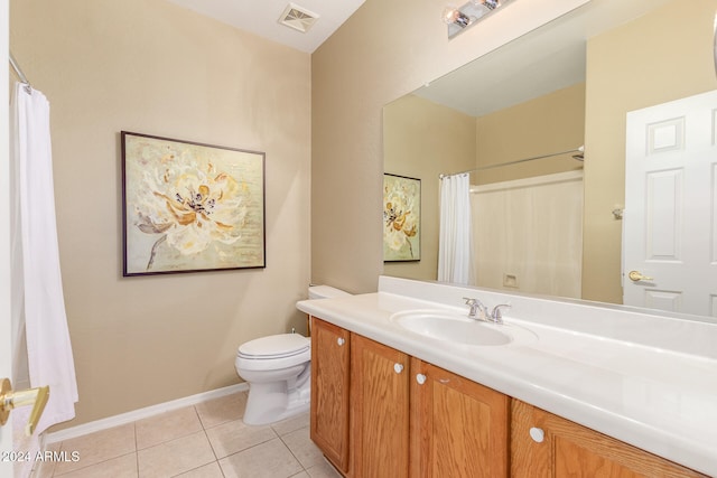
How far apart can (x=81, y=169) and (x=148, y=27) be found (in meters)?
1.02

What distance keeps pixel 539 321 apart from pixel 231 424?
1.88 m

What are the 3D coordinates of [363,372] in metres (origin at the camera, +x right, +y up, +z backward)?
(0.02, -0.54, -1.27)

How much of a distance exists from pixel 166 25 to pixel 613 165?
105 inches

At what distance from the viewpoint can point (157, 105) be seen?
2078mm

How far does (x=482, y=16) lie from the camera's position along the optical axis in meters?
1.44

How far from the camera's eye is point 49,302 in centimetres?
142

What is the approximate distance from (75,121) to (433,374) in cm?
235

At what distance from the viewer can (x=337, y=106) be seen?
2406mm

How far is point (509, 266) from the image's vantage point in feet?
4.58

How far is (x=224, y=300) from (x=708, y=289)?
2489 mm

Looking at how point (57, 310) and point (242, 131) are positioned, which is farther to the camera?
point (242, 131)

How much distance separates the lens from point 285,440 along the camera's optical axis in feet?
5.99

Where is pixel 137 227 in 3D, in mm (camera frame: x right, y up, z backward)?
(-1412, 71, -2012)

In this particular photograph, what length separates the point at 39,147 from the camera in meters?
1.39

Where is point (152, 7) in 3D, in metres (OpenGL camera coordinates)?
(-1.34, 1.52, -2.06)

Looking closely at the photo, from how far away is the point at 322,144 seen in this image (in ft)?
8.49

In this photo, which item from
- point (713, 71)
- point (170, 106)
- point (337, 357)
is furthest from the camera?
point (170, 106)

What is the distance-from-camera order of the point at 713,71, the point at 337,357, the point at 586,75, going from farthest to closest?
the point at 337,357
the point at 586,75
the point at 713,71

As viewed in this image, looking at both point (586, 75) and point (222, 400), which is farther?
point (222, 400)

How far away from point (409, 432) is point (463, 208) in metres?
1.03

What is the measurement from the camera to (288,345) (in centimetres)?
206

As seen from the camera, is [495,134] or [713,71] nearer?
[713,71]
